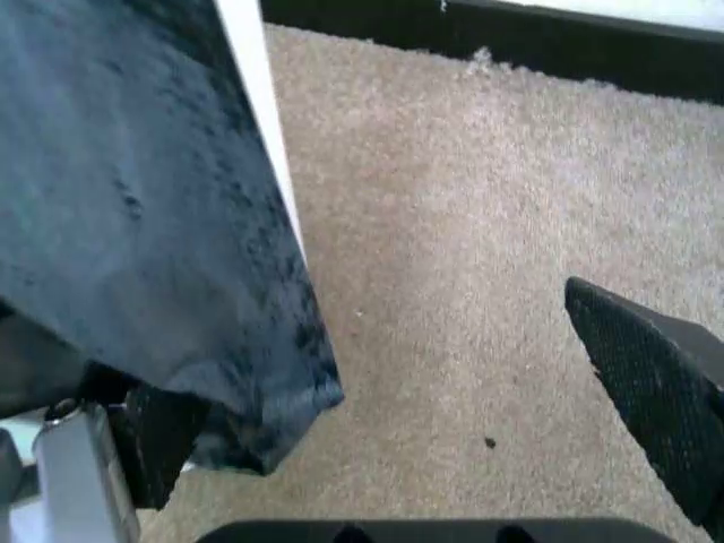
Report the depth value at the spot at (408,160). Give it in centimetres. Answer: Looks like 36.3 centimetres.
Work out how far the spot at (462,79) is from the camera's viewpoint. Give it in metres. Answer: Close to 0.398 metres.
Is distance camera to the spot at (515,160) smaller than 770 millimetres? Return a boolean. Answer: True
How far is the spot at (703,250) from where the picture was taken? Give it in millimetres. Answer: Close to 301 millimetres.
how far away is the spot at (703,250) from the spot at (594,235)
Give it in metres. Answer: I'd say 0.084 metres.
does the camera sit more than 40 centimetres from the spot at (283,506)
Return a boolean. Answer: False
